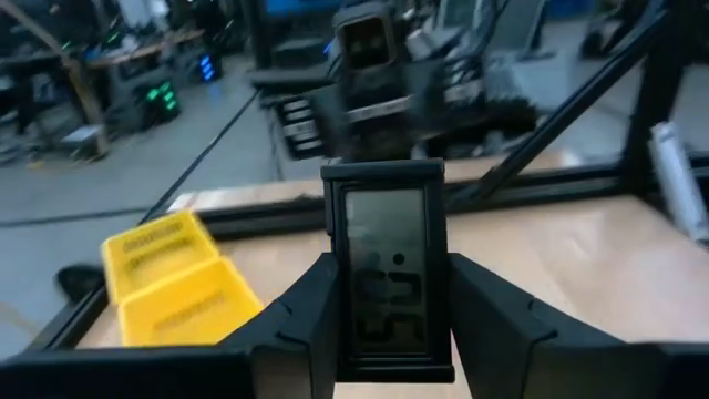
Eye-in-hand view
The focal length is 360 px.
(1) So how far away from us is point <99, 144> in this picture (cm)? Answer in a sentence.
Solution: The depth of point <99, 144> is 362.2 centimeters.
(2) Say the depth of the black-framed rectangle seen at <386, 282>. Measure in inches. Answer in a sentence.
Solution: The estimated depth of the black-framed rectangle seen at <386, 282> from the camera is 3.9 inches.
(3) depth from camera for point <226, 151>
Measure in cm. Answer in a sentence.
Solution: Measured from the camera, point <226, 151> is 332.7 centimeters away.
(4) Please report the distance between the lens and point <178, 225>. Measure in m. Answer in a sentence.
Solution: The range from the camera to point <178, 225> is 0.510 meters.
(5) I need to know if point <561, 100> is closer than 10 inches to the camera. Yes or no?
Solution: no
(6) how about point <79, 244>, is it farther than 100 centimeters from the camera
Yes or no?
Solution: yes
